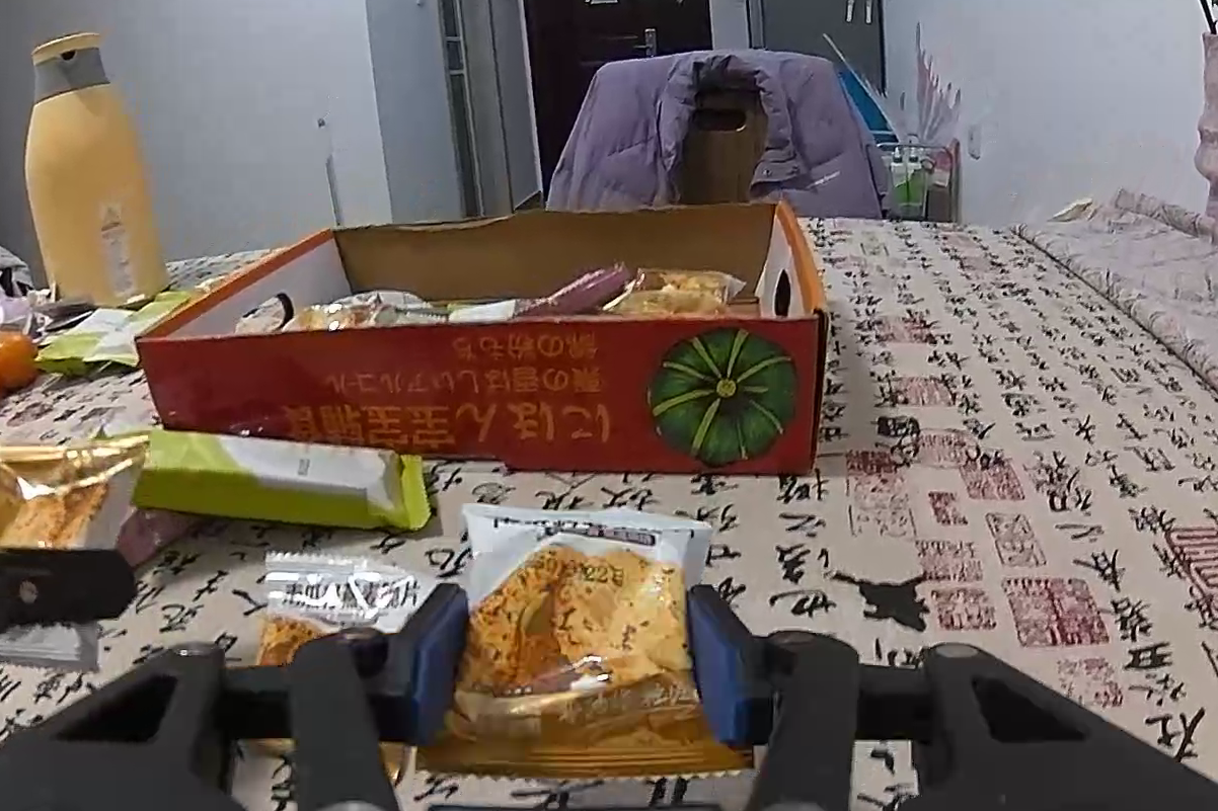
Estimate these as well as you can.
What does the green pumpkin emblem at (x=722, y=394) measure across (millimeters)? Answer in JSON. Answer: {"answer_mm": 56}
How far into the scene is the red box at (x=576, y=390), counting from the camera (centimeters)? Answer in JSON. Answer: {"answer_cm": 30.1}
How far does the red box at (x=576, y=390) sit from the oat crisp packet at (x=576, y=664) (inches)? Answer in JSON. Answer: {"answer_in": 7.2}
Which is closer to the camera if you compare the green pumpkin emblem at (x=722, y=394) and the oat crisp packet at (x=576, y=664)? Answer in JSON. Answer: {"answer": "oat crisp packet"}
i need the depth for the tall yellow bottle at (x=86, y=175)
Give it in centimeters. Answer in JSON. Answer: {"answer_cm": 62.0}
